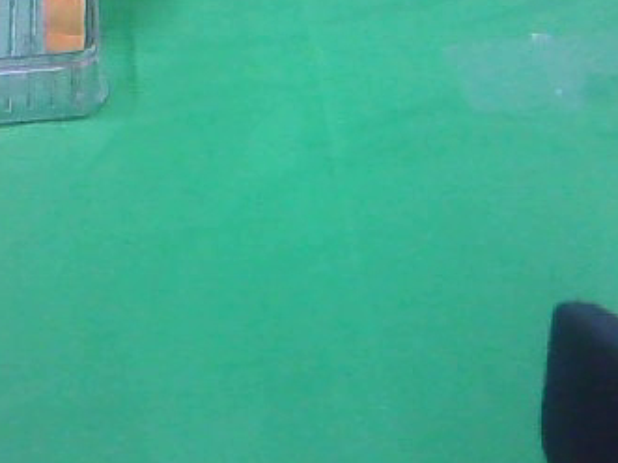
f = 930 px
range to the spot at pixel (x=137, y=36) (meters) = 0.478
camera range to the spot at pixel (x=154, y=245) (meters) = 0.407
the spot at pixel (x=381, y=178) z-depth (meters) = 0.436
estimated 3D distance, the spot at pixel (x=256, y=27) to the spot at pixel (x=381, y=178) (meters) = 0.115
the spot at pixel (x=316, y=357) range from camera (meters) = 0.383
